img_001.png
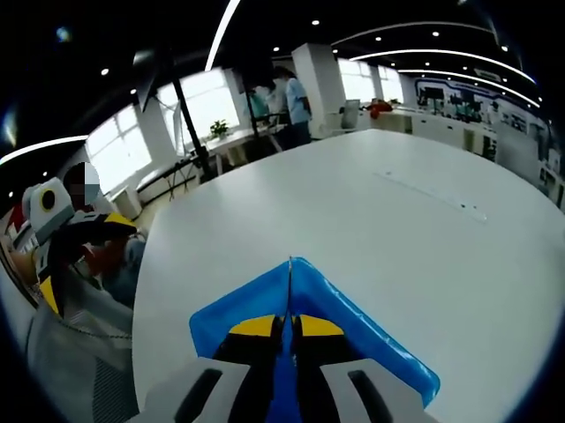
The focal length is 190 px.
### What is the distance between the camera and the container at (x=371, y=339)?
0.100m.

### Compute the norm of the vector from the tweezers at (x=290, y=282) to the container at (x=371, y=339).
0.091m.

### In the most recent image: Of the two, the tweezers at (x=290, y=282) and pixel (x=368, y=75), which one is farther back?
Pixel (x=368, y=75).

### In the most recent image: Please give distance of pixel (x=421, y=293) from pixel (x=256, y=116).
1.905m.

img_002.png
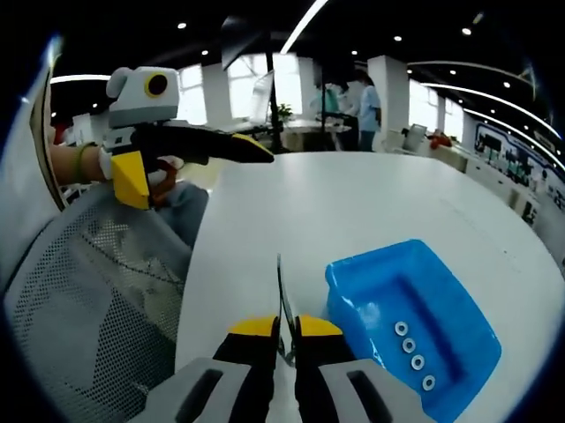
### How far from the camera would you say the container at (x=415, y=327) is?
0.132m.

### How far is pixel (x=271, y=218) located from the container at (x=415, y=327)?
0.261m.

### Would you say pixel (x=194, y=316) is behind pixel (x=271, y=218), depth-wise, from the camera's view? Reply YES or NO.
NO.

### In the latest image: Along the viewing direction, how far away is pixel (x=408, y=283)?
0.170m.

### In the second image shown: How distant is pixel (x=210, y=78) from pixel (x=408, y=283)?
4.486m.

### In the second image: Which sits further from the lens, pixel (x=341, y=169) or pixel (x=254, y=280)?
Pixel (x=341, y=169).

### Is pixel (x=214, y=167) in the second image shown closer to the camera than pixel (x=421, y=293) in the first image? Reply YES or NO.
NO.

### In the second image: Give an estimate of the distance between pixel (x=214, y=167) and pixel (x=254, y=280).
3.383m.

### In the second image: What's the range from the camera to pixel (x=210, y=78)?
2.784m.

